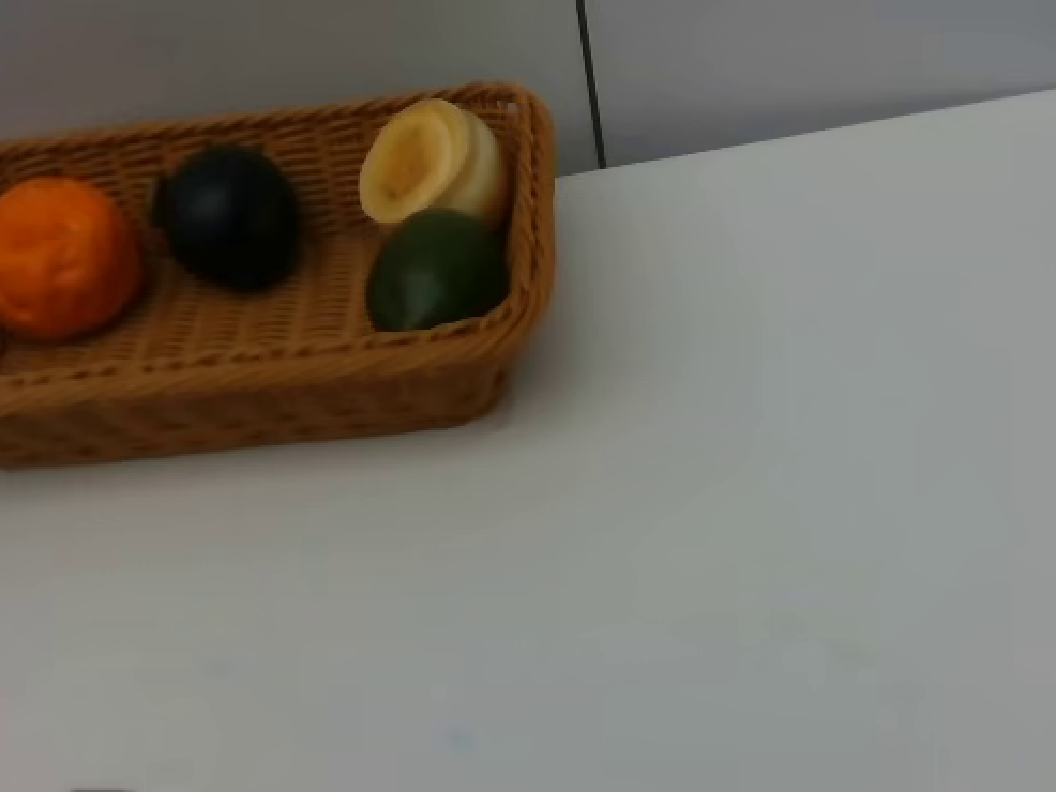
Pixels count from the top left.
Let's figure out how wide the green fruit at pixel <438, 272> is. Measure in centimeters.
Around 5.7 centimeters.
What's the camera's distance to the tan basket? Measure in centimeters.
Around 49.1 centimeters.
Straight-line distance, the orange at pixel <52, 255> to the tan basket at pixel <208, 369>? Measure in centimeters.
Around 13.8 centimeters.
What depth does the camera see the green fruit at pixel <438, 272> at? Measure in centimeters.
Around 51.9 centimeters.
